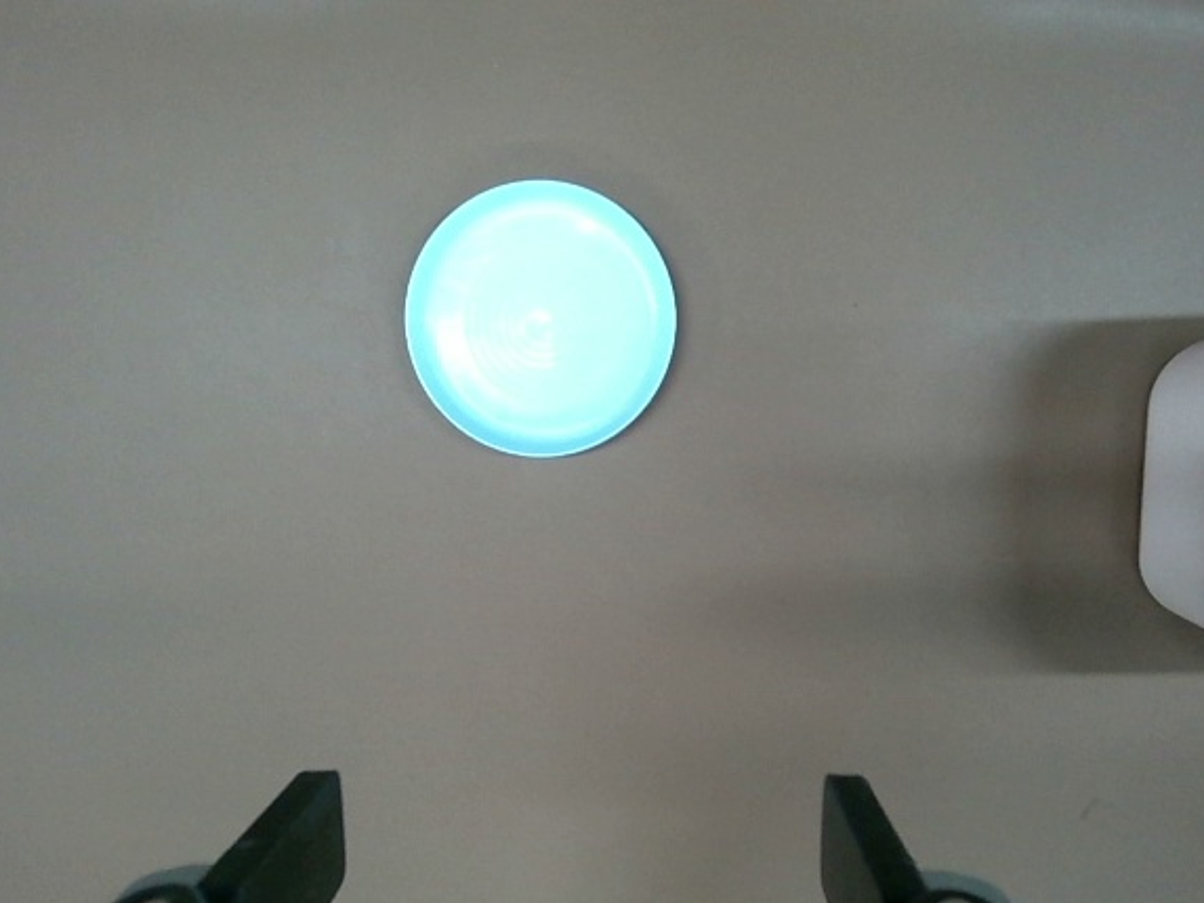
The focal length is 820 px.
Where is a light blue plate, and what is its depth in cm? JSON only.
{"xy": [538, 292], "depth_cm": 56.6}
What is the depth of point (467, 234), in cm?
55.8
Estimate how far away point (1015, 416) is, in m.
0.577
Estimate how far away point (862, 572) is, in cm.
59.4
